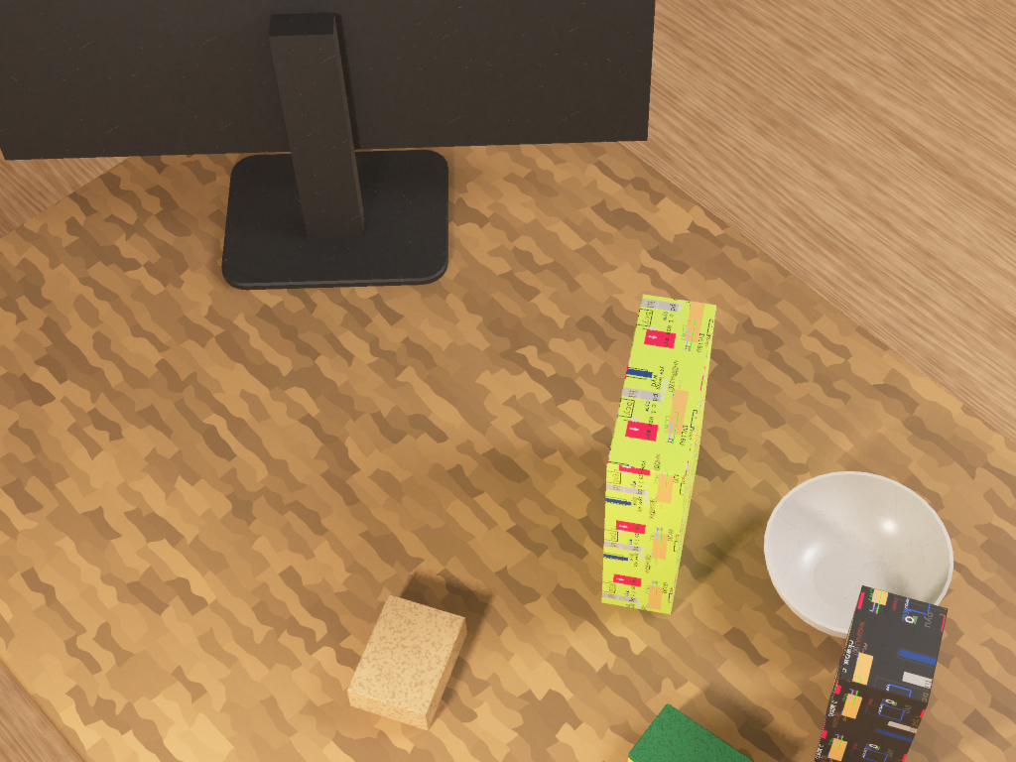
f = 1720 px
Q1. Measure how far the bowl at (x=854, y=547) and the monitor at (x=322, y=108) are from each other. Answer in a sentence.
A1. Measured point to point, the bowl at (x=854, y=547) and the monitor at (x=322, y=108) are 61 cm apart.

Q2. Measure how far the surface at (x=633, y=88) and the box at (x=655, y=452) are from each other. Answer in a sentence.
A2. Measured point to point, the surface at (x=633, y=88) and the box at (x=655, y=452) are 42 cm apart.

Q3. Measure how far the surface at (x=372, y=177) and the surface at (x=287, y=216) are from each other. Answer in a sentence.
A3. Measured point to point, the surface at (x=372, y=177) and the surface at (x=287, y=216) are 10 cm apart.

Q4. Measure how far the surface at (x=385, y=258) and the surface at (x=1011, y=584) are from each other. Answer in a sentence.
A4. Measured point to point, the surface at (x=385, y=258) and the surface at (x=1011, y=584) are 65 cm apart.

Q5. Measure how far the surface at (x=191, y=352) and the surface at (x=817, y=527) are from each other. Answer in a sentence.
A5. Measured point to point, the surface at (x=191, y=352) and the surface at (x=817, y=527) are 60 cm apart.

